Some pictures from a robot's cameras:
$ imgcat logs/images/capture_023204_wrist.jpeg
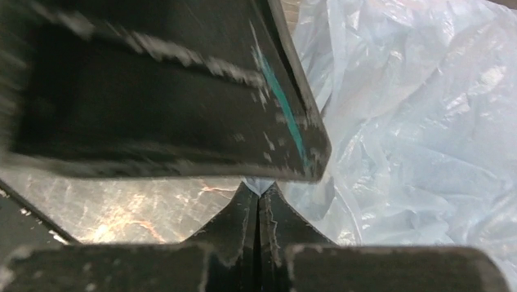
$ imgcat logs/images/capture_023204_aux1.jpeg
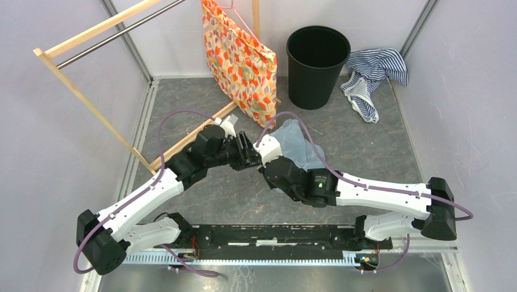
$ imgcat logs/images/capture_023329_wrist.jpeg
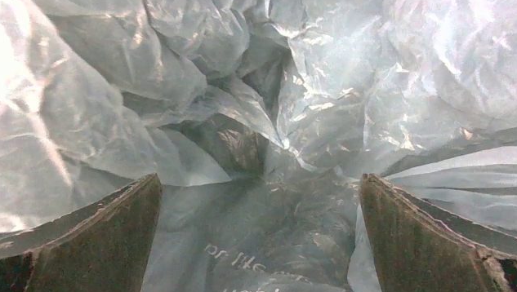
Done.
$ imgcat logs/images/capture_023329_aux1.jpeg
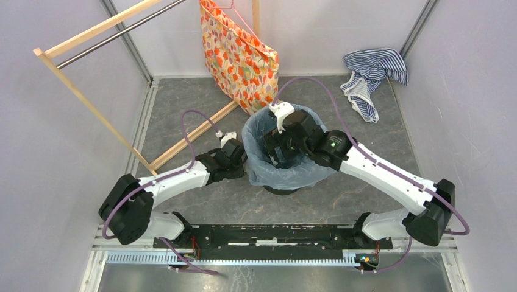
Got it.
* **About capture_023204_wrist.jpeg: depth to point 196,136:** 2.9 inches
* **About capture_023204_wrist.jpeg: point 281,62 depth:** 3.5 inches
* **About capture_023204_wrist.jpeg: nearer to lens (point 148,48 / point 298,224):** point 148,48
